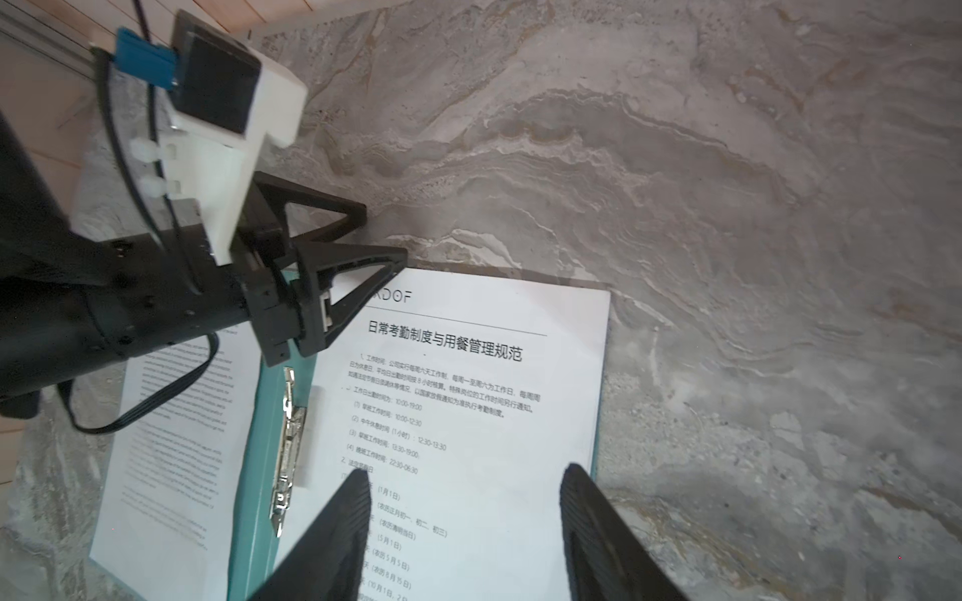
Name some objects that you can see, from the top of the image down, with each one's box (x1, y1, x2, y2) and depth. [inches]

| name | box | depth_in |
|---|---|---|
| white paper sheet | [278, 269, 610, 601] | 8.8 |
| white paper sheet | [90, 324, 260, 601] | 12.7 |
| teal clipboard folder | [227, 343, 317, 601] | 10.9 |

